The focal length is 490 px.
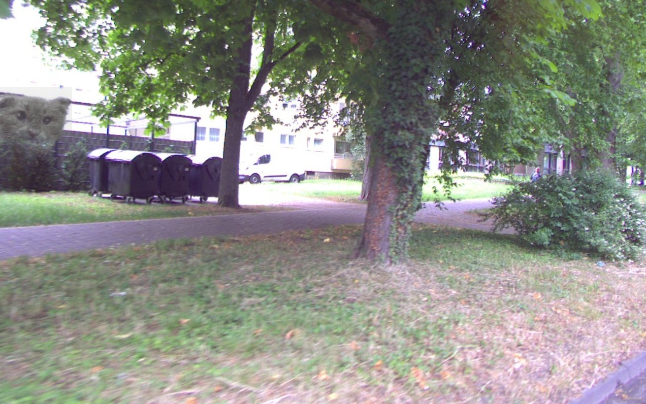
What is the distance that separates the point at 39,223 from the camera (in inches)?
341

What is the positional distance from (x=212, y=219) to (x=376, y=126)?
6055mm

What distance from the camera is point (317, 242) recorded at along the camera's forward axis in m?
8.18

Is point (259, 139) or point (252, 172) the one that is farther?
point (259, 139)

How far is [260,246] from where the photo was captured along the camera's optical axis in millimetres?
7363

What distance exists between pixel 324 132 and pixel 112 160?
605 centimetres

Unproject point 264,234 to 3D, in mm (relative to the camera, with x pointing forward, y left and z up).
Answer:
(8945, 1081, -563)

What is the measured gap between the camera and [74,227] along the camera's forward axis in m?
8.27

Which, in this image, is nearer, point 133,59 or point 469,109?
point 469,109

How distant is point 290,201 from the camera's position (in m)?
17.7

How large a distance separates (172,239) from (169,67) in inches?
296

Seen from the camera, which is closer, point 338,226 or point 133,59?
point 338,226

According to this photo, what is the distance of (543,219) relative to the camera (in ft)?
30.1

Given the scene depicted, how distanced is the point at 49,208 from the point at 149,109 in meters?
4.33

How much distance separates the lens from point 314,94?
10.1m

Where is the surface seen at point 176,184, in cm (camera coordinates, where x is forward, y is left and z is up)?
(1422, 435, 52)

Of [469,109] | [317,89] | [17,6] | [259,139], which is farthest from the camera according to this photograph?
[259,139]

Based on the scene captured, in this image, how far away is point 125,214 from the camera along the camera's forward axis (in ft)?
34.4

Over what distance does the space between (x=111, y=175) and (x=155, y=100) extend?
2376mm

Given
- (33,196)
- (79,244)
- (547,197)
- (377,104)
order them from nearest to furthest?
1. (377,104)
2. (79,244)
3. (547,197)
4. (33,196)

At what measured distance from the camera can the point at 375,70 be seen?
17.9 ft

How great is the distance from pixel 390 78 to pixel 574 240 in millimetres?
5229

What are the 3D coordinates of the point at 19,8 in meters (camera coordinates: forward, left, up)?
(2.54, 1.67, 1.02)
